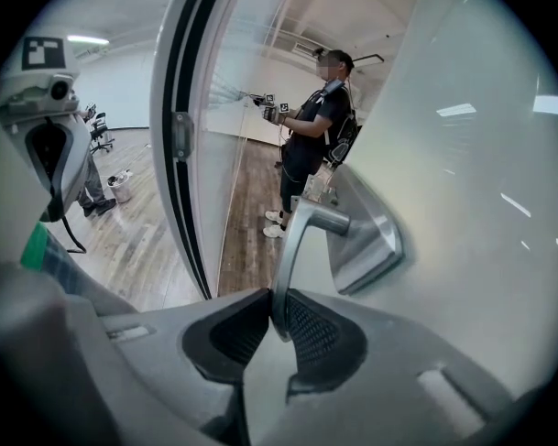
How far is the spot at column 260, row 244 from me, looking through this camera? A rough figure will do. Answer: 133 centimeters.
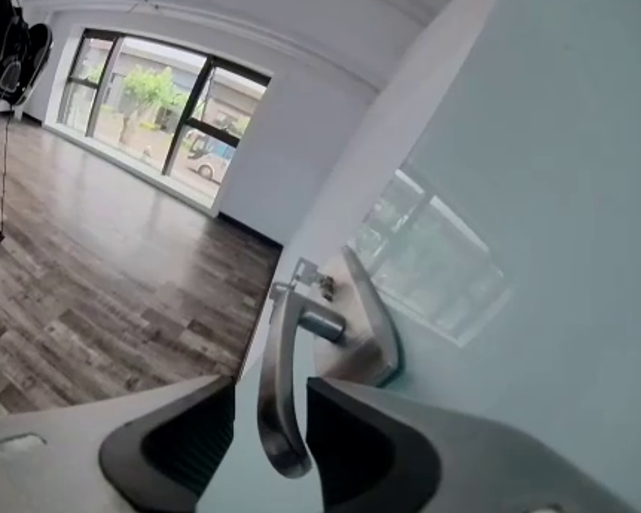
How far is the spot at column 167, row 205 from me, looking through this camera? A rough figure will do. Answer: 211 centimeters.
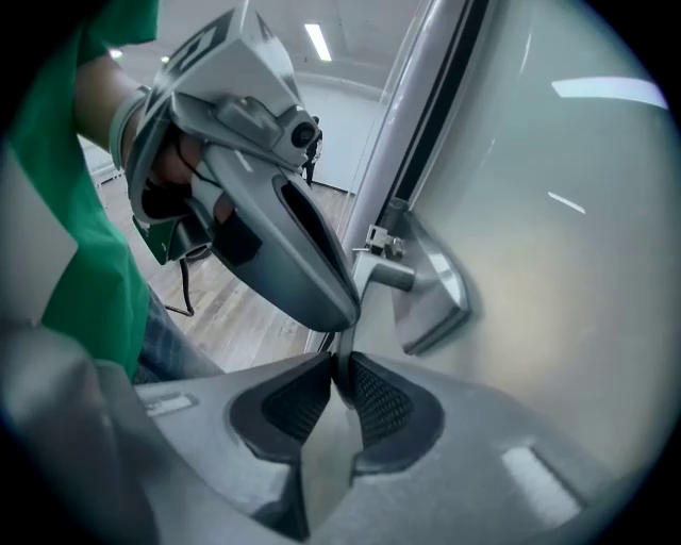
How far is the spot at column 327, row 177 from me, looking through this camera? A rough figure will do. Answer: 395 centimeters.
